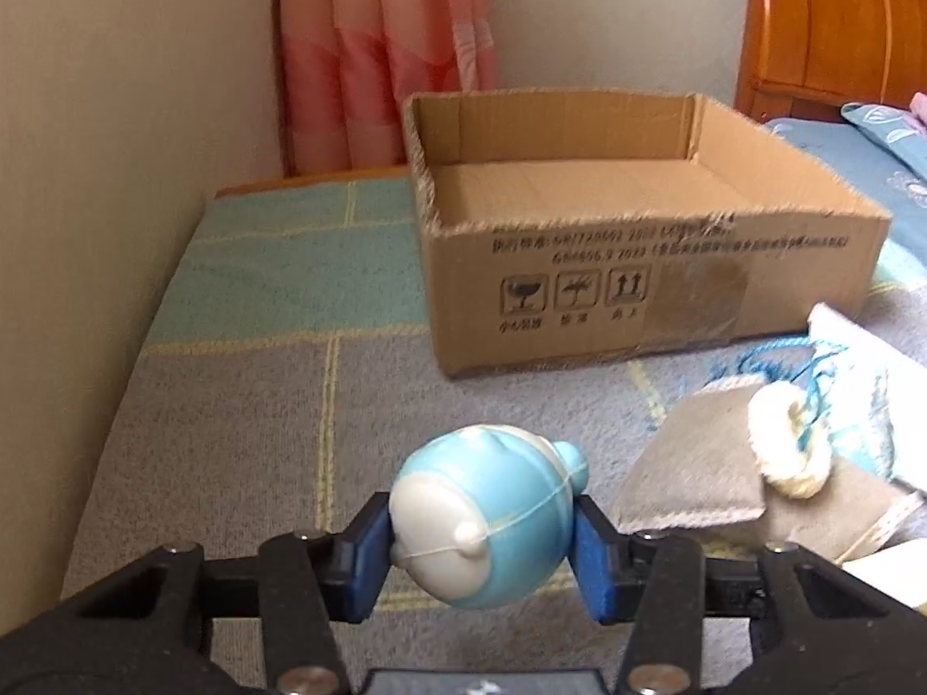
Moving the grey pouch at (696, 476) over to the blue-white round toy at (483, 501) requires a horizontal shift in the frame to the left.
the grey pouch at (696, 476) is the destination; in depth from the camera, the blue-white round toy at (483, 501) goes farther
